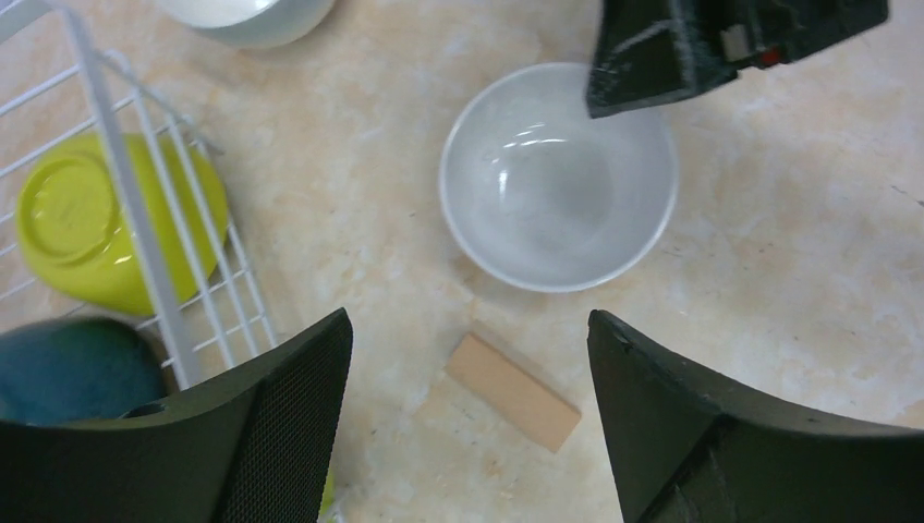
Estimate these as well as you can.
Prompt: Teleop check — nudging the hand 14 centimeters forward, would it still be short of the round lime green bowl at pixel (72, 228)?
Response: No.

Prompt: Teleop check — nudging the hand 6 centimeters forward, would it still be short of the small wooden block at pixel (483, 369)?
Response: No.

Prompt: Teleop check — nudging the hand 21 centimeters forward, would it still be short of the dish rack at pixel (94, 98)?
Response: No.

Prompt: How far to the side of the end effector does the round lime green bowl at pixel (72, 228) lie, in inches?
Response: My estimate is 8.2 inches left.

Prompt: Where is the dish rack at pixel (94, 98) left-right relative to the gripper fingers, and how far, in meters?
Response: For the dish rack at pixel (94, 98): 0.158 meters left.

